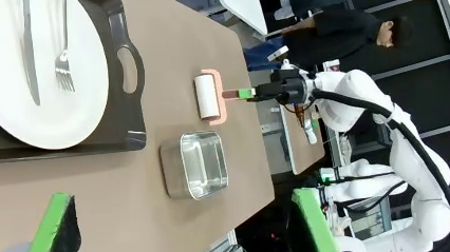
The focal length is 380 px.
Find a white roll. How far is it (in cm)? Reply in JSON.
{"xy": [206, 93], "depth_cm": 88.8}
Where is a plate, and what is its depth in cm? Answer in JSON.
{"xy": [66, 119], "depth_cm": 50.5}
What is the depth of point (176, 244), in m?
0.681
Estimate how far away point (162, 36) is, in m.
0.842
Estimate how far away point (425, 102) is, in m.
3.691
